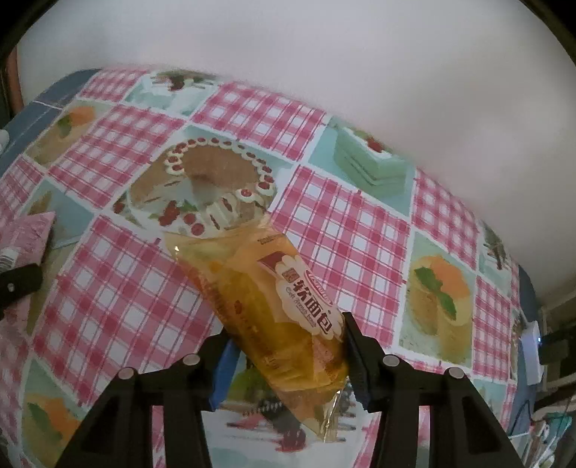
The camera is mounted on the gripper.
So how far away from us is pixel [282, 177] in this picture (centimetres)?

Around 19 centimetres.

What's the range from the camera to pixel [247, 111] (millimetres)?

Approximately 215 millimetres.

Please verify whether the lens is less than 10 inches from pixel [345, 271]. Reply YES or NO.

YES

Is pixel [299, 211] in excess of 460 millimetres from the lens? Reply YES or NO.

NO

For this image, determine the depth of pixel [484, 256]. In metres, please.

The depth is 0.23 metres.

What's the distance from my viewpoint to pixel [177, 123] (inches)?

That's 8 inches.

